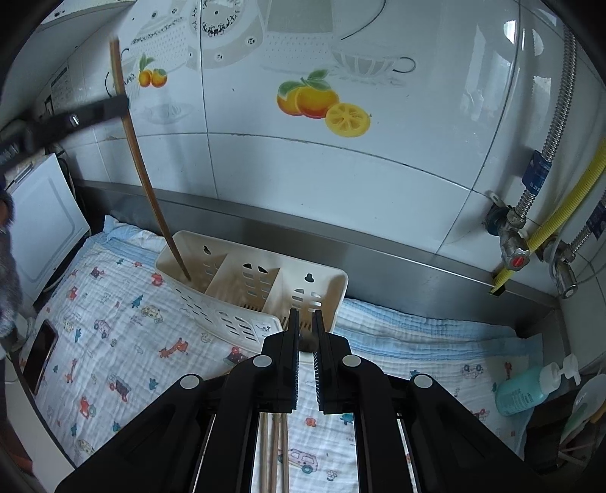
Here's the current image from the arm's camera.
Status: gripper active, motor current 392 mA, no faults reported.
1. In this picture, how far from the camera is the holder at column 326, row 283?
9.3 in
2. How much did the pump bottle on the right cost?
I can't tell what the bottle cost from a photo.
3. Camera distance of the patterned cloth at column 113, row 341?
10.8 in
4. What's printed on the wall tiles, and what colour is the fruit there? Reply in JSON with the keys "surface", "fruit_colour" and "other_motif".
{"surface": "wall tiles", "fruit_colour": "orange", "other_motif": "cup"}
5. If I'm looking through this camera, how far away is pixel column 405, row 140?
7.8 in
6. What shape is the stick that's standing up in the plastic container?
long, thin and straight
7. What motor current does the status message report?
The status message reports a motor current of 392 mA.
